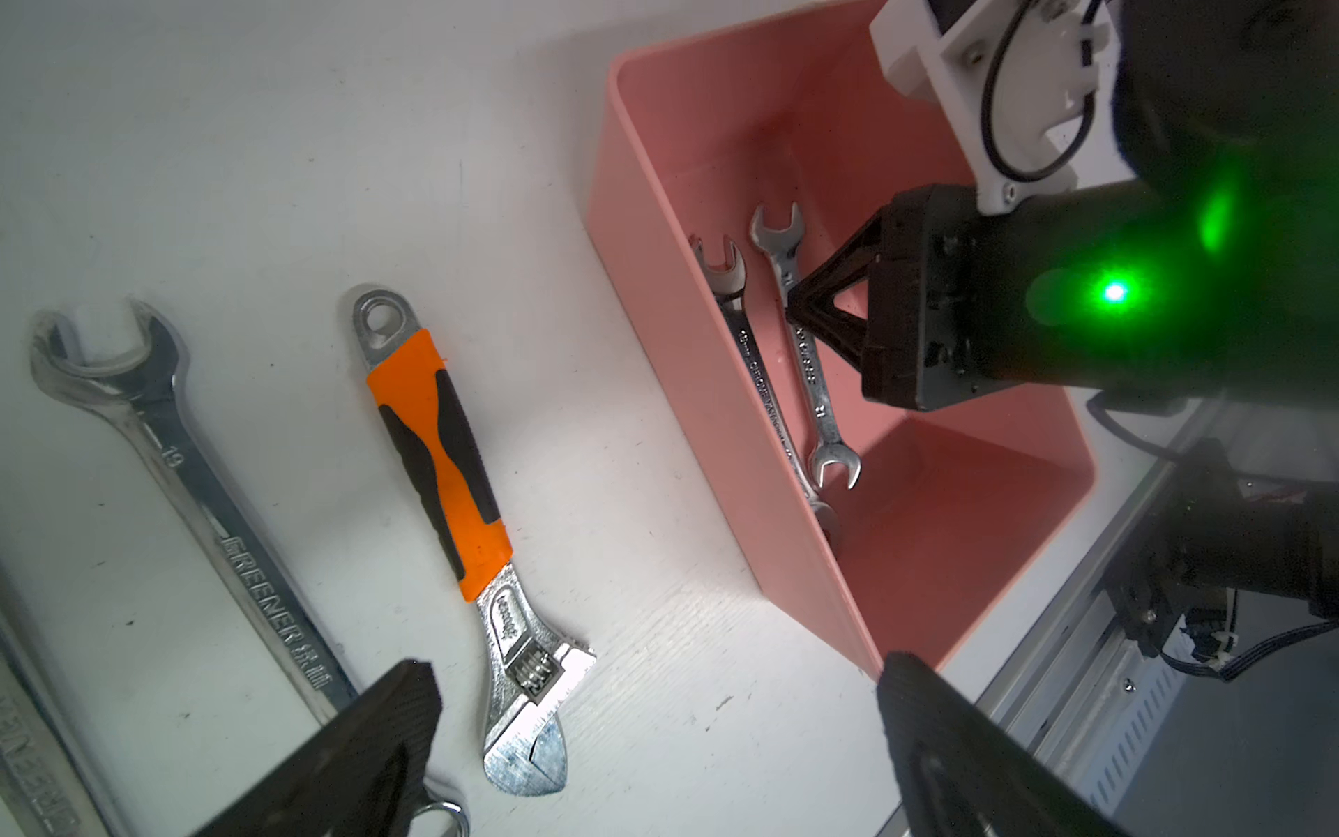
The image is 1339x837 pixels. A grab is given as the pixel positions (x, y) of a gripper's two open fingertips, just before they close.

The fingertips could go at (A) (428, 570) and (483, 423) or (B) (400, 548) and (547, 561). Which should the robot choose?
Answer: B

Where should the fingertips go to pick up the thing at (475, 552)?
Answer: [[413, 564], [531, 518]]

